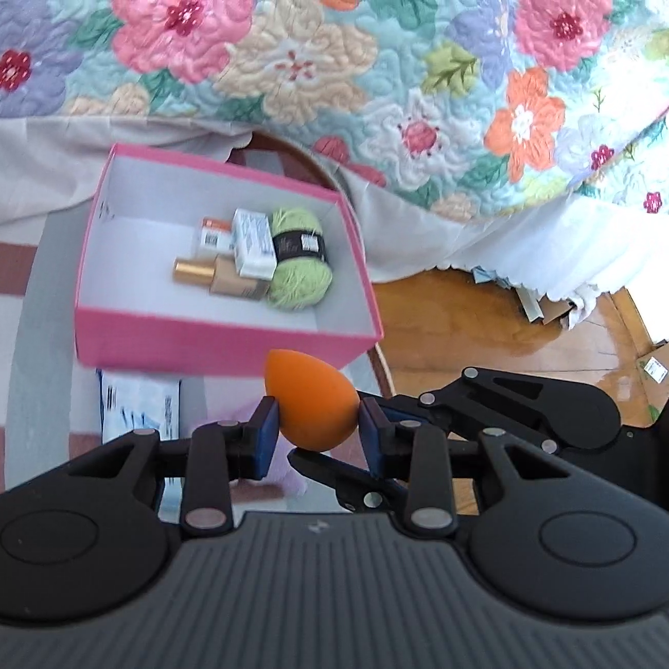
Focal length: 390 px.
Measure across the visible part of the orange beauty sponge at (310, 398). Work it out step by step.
True size ~ 3.9 cm
Opposite edges: (305, 449), (315, 358)
Apparent size = sqrt((315 - 305)**2 + (449 - 358)**2) = 92 px
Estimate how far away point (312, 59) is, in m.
0.320
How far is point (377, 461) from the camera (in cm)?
10.5
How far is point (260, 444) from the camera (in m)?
0.098
